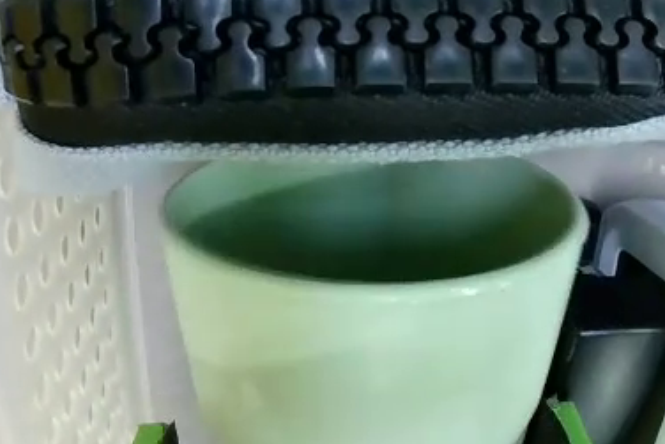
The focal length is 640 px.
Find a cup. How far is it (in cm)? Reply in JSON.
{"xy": [368, 370], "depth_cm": 10.4}
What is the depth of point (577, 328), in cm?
13.1
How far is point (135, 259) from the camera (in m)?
0.198
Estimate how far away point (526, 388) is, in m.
0.117
